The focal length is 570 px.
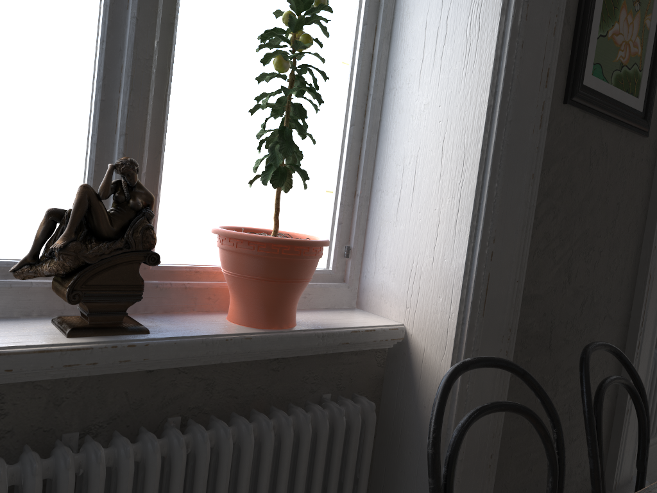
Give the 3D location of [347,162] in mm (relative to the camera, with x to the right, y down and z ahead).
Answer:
(-16, -236, 1590)

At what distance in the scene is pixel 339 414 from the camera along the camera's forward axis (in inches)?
52.2

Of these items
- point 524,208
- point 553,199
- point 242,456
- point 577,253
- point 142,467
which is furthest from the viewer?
point 577,253

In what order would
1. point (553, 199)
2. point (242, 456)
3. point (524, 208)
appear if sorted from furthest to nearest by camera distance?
1. point (553, 199)
2. point (524, 208)
3. point (242, 456)

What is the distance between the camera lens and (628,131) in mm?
1789

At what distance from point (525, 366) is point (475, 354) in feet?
0.96

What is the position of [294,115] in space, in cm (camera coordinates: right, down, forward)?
(-13, -28, 123)

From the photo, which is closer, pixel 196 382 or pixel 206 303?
pixel 196 382

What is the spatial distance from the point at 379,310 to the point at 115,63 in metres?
0.88

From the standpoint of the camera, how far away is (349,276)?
1621mm

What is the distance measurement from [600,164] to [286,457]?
1229 mm

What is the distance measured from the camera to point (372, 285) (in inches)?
62.8

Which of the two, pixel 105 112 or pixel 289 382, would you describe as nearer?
pixel 105 112

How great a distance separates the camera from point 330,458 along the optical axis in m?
1.35

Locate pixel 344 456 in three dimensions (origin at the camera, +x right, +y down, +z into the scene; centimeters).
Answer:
(-2, 51, 138)

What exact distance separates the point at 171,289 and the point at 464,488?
2.85ft

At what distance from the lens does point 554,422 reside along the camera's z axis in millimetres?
1245

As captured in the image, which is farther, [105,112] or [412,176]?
[412,176]

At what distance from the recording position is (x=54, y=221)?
3.32 feet

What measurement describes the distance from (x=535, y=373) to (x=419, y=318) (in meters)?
0.43

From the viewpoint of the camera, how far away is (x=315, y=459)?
4.24ft

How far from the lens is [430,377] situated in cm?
142

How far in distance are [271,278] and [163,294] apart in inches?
10.2
